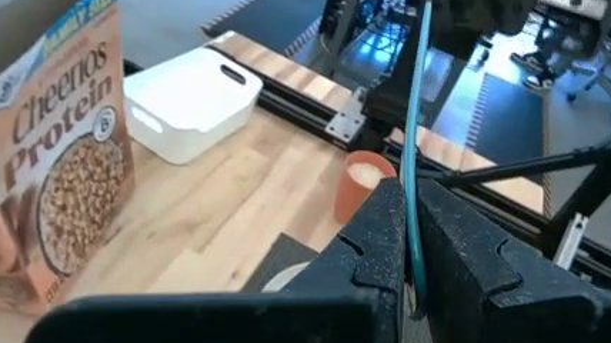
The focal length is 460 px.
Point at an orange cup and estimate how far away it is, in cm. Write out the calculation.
Position in the image: (367, 166)
Endpoints: (335, 200), (381, 157)
Size in pixels = sqrt((381 - 335)^2 + (200 - 157)^2) = 63 px
True size: about 9.4 cm
Distance = focal length * true size / size in pixels = 460 * 9.4 / 63 = 68.6 cm
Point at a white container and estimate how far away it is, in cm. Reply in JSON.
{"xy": [193, 95], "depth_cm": 72.5}
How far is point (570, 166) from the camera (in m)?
0.730
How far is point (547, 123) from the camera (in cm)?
319.7
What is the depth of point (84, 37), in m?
0.428
